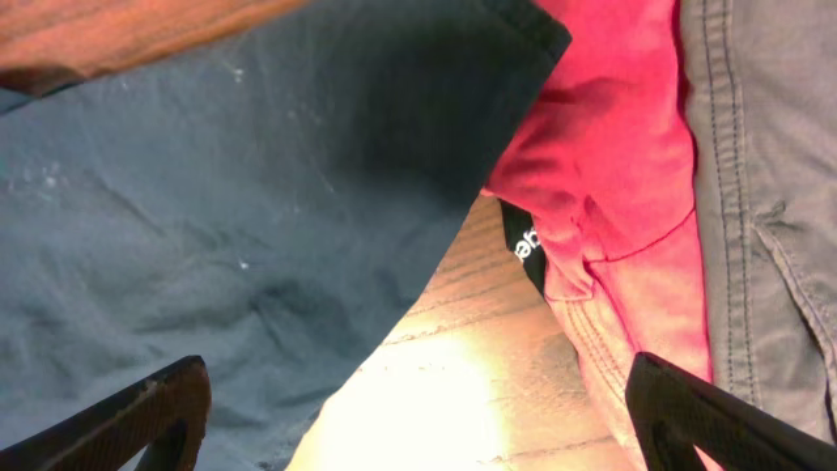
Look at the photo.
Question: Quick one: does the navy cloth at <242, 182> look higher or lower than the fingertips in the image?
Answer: Higher.

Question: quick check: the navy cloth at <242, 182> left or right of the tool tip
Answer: Left.

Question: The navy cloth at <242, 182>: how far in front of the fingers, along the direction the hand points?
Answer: ~12.4 cm.

